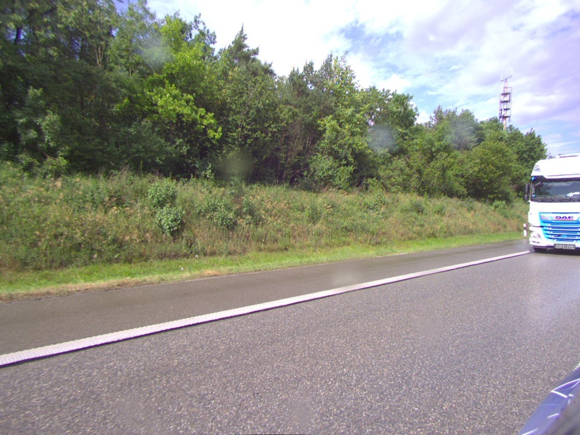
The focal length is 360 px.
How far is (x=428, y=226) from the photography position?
23061 mm

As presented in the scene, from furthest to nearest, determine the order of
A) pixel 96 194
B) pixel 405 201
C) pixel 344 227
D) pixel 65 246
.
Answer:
pixel 405 201 > pixel 344 227 > pixel 96 194 > pixel 65 246

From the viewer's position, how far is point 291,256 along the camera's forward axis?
44.9ft

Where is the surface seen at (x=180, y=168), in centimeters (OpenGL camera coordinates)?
(-579, 250, -1869)

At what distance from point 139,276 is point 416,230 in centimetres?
1778

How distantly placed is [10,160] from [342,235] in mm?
13472

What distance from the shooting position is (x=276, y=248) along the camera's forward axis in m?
14.1

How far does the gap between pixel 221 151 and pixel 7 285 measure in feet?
40.9

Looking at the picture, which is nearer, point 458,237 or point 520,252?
point 520,252

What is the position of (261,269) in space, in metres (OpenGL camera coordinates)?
(-0.79, -1.37, -9.89)

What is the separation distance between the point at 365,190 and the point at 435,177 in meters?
14.1

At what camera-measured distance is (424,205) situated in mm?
27056

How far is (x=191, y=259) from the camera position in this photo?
448 inches

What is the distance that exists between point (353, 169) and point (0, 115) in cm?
2259

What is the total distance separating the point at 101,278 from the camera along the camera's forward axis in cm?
882

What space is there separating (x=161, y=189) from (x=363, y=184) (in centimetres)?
1771

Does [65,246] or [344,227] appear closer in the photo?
[65,246]

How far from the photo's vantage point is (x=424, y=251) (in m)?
14.8

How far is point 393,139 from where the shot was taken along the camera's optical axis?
3738cm

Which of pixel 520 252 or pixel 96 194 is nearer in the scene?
pixel 96 194

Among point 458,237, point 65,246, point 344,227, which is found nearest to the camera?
point 65,246

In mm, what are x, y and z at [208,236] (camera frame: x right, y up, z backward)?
(-2872, -658, -12523)

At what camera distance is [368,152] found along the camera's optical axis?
26795 millimetres
